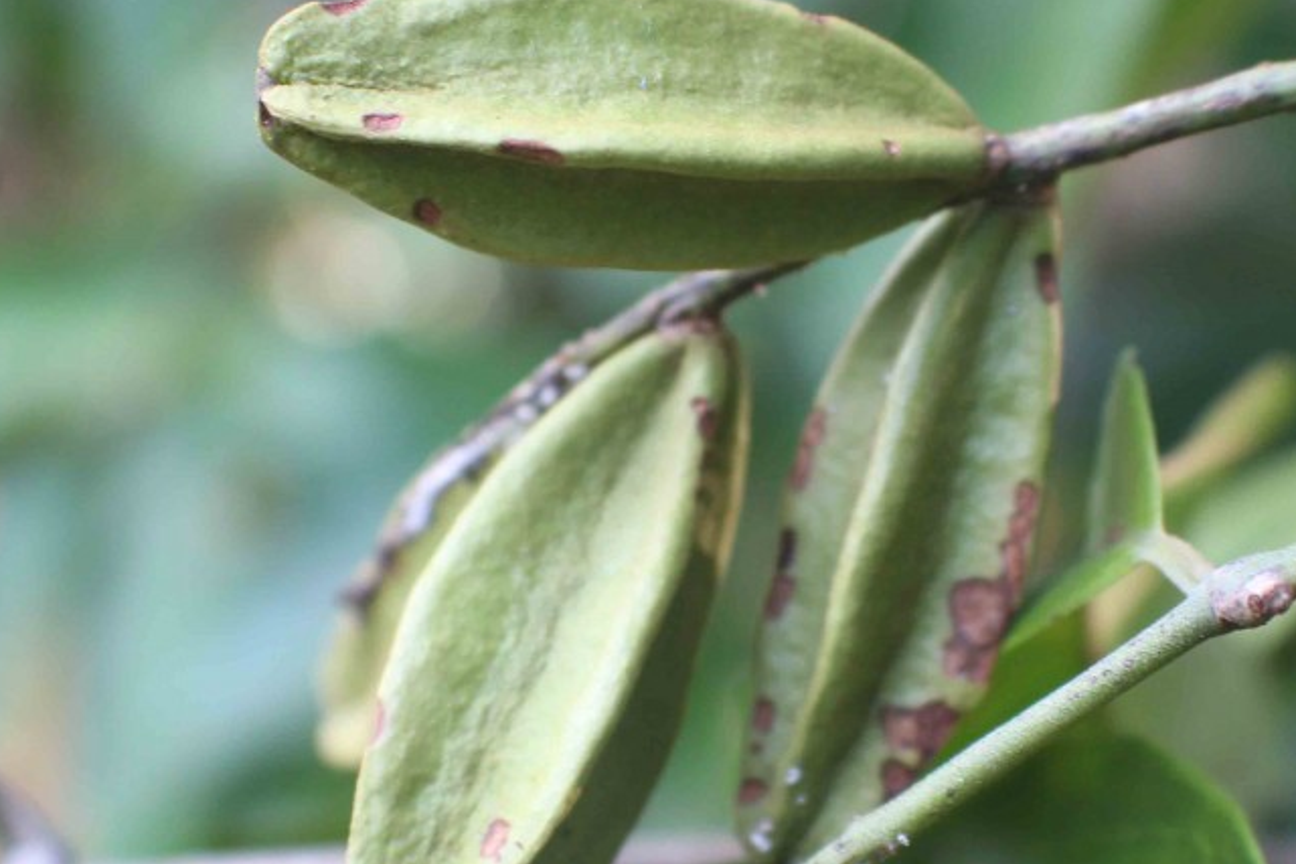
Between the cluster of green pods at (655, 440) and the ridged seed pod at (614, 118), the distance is 17 millimeters.
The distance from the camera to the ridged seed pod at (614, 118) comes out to 133 millimeters.
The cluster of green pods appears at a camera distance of 142 millimeters.
